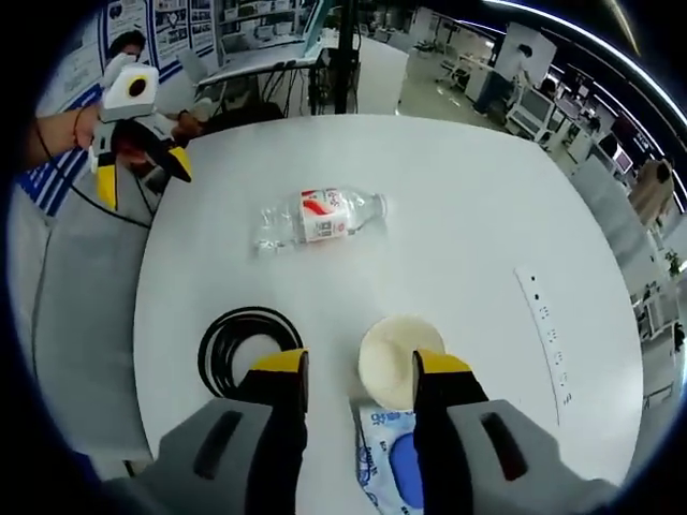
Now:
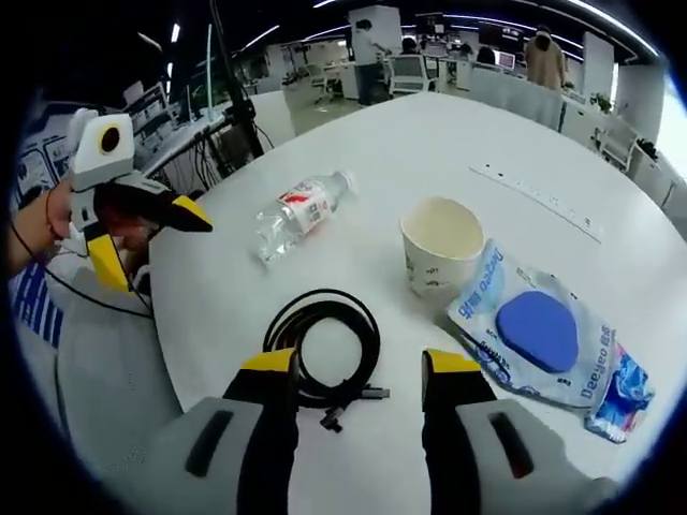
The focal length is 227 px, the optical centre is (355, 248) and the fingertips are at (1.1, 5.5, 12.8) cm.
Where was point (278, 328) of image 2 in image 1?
[224, 322]
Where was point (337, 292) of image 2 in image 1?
[289, 324]
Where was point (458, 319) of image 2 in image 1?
[366, 421]
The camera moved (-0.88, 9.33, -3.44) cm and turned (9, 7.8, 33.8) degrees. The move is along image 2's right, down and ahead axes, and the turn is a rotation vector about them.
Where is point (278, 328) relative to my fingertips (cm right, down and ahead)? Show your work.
Same point in image 1: (224, 322)
Lens distortion: too large to triangulate
Depth by eye: about 20.8 cm
Right of the camera: about -7.7 cm
Down from the camera: about 8.0 cm
Offset = (right, down, depth) - fingertips = (-7.7, 8.0, 20.8) - (1.1, 5.5, 12.8) = (-8.8, 2.5, 8.0) cm
Between the fingers? no
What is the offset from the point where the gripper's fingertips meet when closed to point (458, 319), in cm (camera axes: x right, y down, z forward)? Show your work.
Same point in image 1: (366, 421)
Lens distortion: too large to triangulate
Depth by eye: about 18.2 cm
Right of the camera: about 9.3 cm
Down from the camera: about 6.3 cm
Offset = (right, down, depth) - fingertips = (9.3, 6.3, 18.2) - (1.1, 5.5, 12.8) = (8.2, 0.8, 5.4) cm
Between the fingers? no
